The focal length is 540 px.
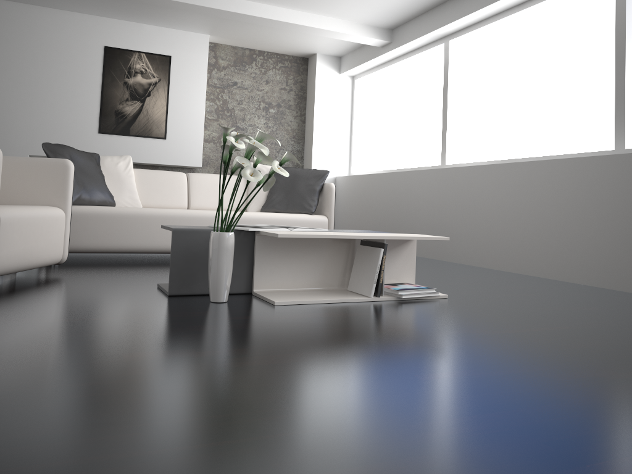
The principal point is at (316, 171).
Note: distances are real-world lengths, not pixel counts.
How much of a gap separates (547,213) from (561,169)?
344 mm

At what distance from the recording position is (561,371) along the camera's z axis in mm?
1562

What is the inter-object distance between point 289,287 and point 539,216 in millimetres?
2253

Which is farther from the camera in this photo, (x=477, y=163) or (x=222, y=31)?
(x=222, y=31)

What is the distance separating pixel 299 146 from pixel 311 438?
6428 millimetres

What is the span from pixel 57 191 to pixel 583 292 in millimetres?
3155

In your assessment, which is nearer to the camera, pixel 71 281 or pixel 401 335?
pixel 401 335

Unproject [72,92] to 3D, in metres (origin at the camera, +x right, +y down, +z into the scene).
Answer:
(-2.70, -0.88, 6.02)

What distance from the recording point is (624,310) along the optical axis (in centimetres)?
269

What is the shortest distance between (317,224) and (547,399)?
328 cm

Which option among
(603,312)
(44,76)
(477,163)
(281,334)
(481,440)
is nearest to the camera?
(481,440)

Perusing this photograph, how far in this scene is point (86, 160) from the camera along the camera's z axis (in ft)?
13.4

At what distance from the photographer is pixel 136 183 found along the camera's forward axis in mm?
4493

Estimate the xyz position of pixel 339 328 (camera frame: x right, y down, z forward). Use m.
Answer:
(0.09, 0.58, 1.99)

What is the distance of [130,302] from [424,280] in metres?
1.92

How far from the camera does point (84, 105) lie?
6062mm

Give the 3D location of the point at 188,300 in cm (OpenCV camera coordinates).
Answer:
(-57, 58, 242)

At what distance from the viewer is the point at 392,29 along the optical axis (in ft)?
20.2

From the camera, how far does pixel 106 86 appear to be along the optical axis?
20.2ft

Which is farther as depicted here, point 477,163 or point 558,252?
point 477,163

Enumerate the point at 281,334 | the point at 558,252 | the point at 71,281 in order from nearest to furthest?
the point at 281,334 < the point at 71,281 < the point at 558,252

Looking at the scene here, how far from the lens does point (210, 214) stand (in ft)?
13.6

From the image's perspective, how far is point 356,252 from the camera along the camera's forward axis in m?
2.85
